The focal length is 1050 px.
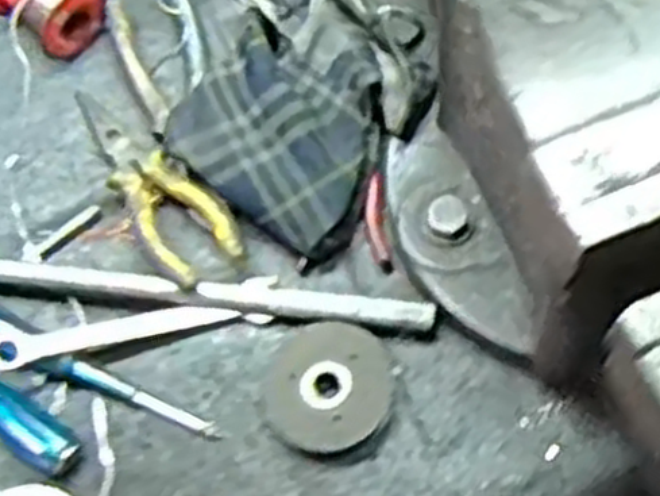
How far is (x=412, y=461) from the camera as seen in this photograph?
24.04 inches

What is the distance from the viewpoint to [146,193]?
26.32 inches

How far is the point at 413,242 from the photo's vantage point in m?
0.63

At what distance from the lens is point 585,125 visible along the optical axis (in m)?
0.39

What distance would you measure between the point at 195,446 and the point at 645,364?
0.35 meters

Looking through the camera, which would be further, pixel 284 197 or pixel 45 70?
pixel 45 70

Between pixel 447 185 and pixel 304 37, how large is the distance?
0.481 feet

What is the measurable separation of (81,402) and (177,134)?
0.17 m

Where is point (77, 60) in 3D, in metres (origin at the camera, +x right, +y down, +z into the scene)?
(-0.166, -0.124, 0.728)

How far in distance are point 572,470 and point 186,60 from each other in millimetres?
354

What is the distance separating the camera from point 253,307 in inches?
25.39

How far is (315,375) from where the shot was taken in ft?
2.00

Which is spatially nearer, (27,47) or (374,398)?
(374,398)

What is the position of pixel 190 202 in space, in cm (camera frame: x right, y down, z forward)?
(-8.4, -2.8, 66.0)

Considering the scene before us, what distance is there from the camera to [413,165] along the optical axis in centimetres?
64.2

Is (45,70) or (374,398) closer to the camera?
(374,398)

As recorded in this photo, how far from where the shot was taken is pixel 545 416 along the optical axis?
606 millimetres

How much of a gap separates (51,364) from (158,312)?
2.67 inches

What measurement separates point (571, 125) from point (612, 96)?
21 millimetres

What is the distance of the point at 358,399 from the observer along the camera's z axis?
60.1cm

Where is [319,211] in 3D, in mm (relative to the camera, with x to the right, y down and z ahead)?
(-5, -21, 630)
